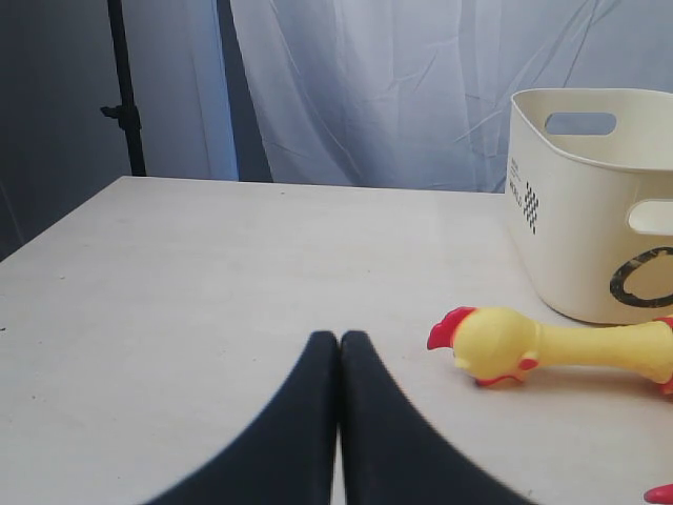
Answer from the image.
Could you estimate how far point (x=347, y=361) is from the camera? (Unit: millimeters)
100
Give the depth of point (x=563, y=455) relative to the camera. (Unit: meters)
0.33
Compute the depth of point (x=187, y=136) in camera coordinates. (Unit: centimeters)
114
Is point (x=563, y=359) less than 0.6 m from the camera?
Yep.
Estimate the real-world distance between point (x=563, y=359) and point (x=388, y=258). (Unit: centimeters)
22
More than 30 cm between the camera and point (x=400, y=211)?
Yep.
